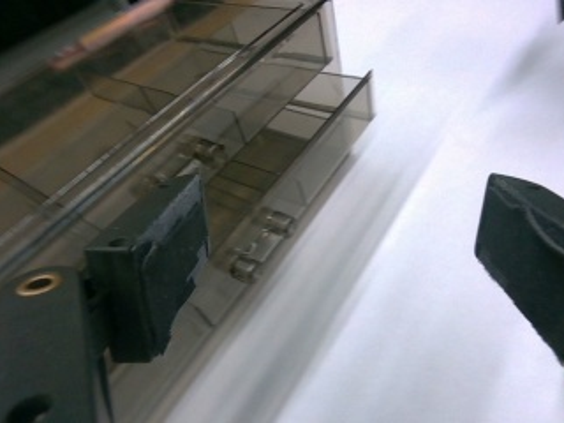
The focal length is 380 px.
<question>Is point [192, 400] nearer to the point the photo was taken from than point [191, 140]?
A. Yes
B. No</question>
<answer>B</answer>
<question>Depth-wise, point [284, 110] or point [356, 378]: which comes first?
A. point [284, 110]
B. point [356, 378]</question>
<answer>B</answer>
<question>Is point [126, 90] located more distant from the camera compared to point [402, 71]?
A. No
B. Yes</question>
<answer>A</answer>
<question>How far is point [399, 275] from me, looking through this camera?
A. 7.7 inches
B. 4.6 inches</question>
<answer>A</answer>
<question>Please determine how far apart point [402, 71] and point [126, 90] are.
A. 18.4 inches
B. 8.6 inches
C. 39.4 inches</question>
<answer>B</answer>
